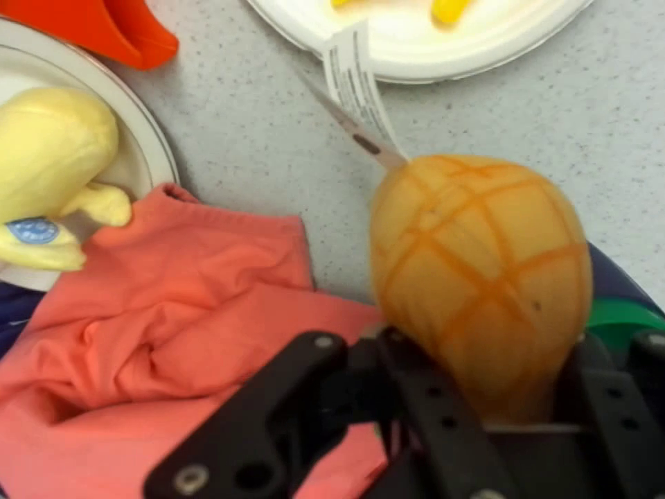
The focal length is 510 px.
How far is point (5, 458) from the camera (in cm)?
27.3
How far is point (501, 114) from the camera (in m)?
0.250
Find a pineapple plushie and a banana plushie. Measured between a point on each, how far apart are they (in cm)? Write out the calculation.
Pineapple plushie: pixel (481, 277), depth ≈ 11.8 cm
Banana plushie: pixel (14, 166), depth ≈ 20.8 cm
Gap across the image ≈ 17.3 cm
Depth gap = 20.8 − 11.8 = 9.0 cm
Distance = √(gap across the image² + depth gap²) = √(17.3² + 9.0²) = 19.5 cm
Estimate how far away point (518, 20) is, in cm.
21.4
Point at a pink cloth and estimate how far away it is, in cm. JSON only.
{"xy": [152, 353], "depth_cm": 28.8}
